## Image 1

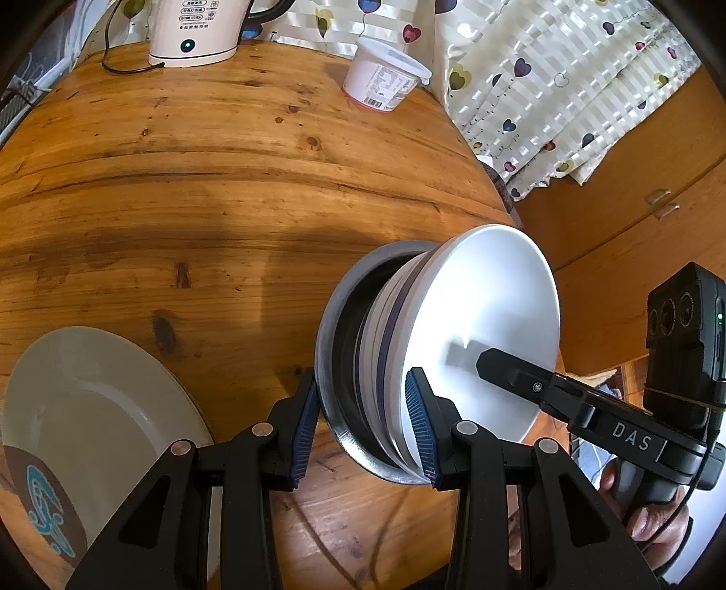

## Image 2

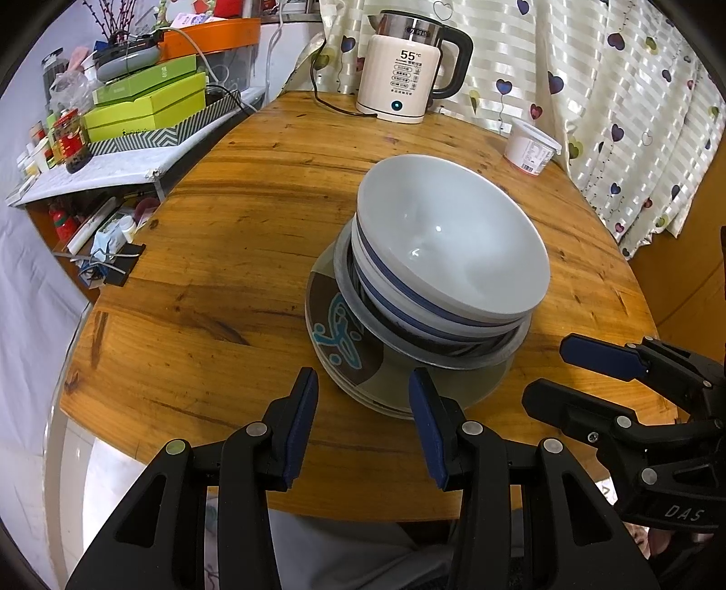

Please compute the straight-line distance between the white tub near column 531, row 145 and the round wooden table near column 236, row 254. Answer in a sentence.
I'd say 21.0 inches.

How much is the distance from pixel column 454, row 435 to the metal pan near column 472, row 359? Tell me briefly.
Close to 2.4 inches.

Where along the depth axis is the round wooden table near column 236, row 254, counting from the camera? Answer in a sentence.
The camera is 8.8 inches from the round wooden table near column 236, row 254.

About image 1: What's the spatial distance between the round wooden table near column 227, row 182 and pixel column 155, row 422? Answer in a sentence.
My estimate is 7.0 inches.

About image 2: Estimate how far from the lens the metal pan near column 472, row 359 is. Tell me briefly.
5.0 inches.

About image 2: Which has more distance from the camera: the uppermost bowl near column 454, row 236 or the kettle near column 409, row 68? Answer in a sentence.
The kettle is the more distant one.

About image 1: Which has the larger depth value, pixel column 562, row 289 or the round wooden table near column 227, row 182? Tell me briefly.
Pixel column 562, row 289, by depth.

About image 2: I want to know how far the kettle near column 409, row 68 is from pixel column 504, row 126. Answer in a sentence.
The distance is about 15.9 inches.

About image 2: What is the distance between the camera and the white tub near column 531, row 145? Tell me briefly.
About 15.5 inches.

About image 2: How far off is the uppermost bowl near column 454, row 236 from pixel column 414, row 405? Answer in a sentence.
It's about 4.8 inches.

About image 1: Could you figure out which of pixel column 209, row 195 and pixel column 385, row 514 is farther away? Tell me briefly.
Looks like pixel column 209, row 195.

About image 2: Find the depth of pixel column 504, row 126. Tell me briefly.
23.5 inches.

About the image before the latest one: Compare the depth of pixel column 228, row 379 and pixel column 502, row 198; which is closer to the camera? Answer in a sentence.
Pixel column 228, row 379 is closest.

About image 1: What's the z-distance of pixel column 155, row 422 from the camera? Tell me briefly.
Looks like 3.7 inches.

